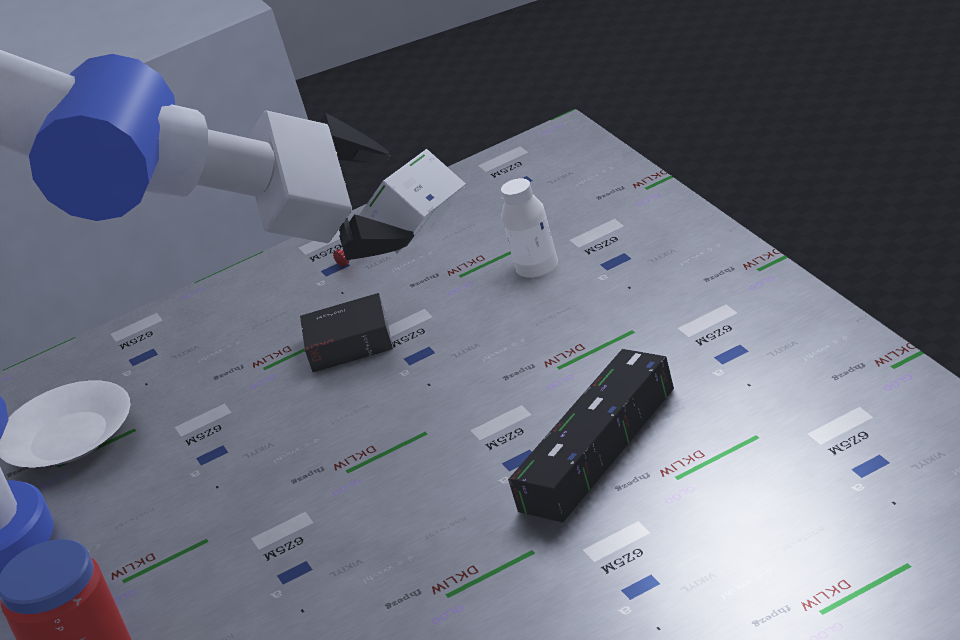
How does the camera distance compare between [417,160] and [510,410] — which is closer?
[417,160]

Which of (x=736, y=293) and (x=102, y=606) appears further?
(x=736, y=293)

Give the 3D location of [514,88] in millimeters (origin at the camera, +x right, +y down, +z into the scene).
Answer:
(74, -497, 4551)

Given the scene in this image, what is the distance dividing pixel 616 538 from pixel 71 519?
0.552 meters

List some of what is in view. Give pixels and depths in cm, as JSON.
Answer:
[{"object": "jar", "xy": [59, 595], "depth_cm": 171.0}]

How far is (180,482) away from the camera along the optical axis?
6.646 feet

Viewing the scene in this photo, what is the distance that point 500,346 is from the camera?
2.085 metres

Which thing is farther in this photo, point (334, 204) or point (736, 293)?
point (736, 293)

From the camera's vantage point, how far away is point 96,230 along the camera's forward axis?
3508 mm

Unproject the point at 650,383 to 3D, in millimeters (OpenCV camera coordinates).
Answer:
(154, 57, 1918)

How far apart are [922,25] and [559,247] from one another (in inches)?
91.94

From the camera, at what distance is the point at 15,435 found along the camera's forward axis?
2144 millimetres

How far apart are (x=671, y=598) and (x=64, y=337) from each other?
2.043m

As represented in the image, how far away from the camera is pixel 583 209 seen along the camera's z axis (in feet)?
7.435

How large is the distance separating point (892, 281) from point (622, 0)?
4.605ft

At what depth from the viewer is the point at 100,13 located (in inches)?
143.11

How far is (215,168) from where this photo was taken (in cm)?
164.0

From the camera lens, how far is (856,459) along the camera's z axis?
1806 mm
